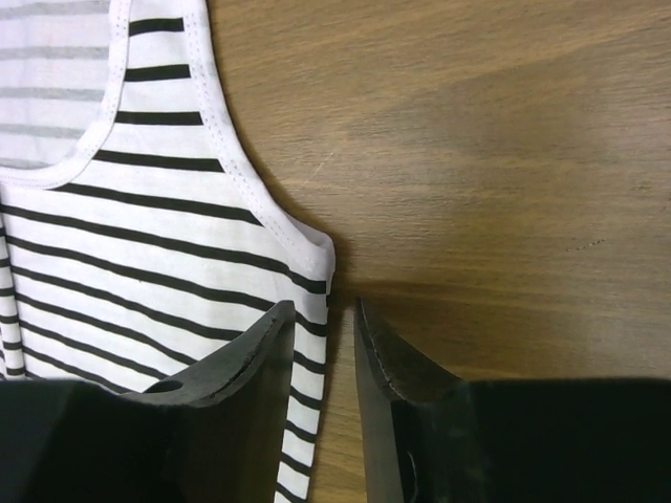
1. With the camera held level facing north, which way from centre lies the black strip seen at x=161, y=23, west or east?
west
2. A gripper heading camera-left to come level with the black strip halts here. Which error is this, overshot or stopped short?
stopped short
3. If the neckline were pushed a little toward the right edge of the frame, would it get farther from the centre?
no
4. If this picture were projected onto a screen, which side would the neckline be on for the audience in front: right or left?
left
